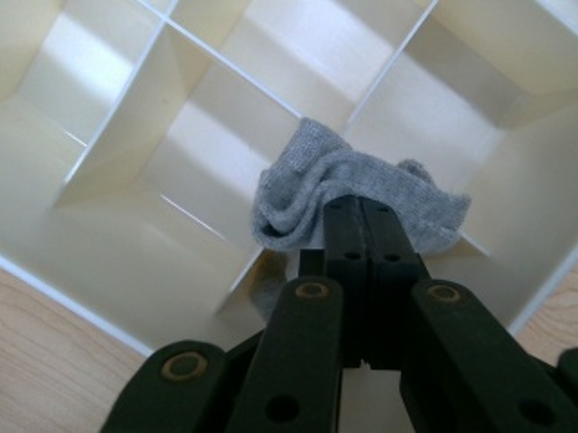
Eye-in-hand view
<question>How far away does point (31,246) sit from the point where this was shot? In cm, please.</question>
<answer>10.1 centimeters</answer>
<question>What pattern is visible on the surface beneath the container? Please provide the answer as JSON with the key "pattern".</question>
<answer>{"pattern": "wood grain"}</answer>
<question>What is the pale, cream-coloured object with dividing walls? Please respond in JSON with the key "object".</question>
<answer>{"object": "compartmented tray"}</answer>
<question>What distance is point (40,264) from the camera at? In cm, please.</question>
<answer>9.8 centimeters</answer>
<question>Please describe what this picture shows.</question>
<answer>A black robotic gripper is positioned at a piece of grey knitted fabric over a cream-coloured, divided tray resting on a wood-grain surface.</answer>
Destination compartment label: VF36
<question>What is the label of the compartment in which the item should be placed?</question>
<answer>The destination compartment is labelled VF36.</answer>
<question>distance from point (112,85) to the small grey knitted cloth near (347,188)? In cm, please.</question>
<answer>11.3 centimeters</answer>
<question>How much distance separates the camera from the small grey knitted cloth near (347,188)? In cm, please.</question>
<answer>10.1 centimeters</answer>
